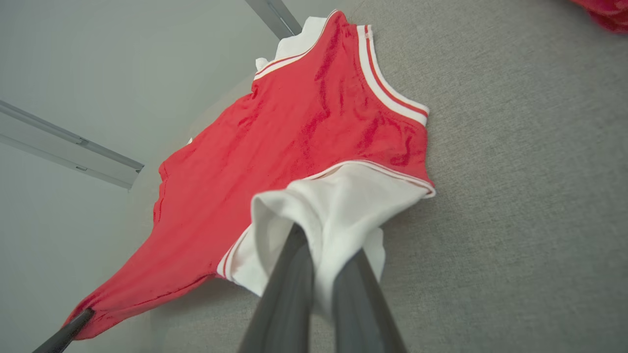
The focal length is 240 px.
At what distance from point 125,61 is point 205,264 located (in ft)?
2.662

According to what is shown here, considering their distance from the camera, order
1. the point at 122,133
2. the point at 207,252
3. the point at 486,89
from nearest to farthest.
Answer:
1. the point at 486,89
2. the point at 207,252
3. the point at 122,133

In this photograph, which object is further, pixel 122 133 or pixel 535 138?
pixel 122 133

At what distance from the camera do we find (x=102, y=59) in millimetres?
723

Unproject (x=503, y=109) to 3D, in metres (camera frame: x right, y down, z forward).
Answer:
(0.128, -0.045, 0.160)

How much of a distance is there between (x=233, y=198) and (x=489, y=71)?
0.280 meters

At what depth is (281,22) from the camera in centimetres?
67.4

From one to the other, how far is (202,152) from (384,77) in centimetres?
31.8

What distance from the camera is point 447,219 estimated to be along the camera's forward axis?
0.157m

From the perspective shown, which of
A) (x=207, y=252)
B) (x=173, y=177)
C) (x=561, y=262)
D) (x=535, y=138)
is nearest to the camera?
(x=561, y=262)

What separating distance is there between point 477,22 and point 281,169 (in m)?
0.221

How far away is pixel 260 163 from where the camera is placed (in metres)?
0.290

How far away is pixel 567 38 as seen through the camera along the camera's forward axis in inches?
6.05

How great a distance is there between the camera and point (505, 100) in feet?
0.531

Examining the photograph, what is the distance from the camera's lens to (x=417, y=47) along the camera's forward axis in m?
0.226

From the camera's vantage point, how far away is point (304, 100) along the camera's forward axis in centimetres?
28.1

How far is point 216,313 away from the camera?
9.99 inches

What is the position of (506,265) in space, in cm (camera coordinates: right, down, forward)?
(10.7, 5.0, 13.2)

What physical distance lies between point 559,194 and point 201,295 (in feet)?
1.078

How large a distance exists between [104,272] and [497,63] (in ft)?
2.399

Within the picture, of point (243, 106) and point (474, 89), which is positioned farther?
point (243, 106)

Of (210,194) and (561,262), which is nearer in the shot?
(561,262)

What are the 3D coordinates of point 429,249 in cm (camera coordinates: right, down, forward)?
(7.5, 4.8, 15.8)
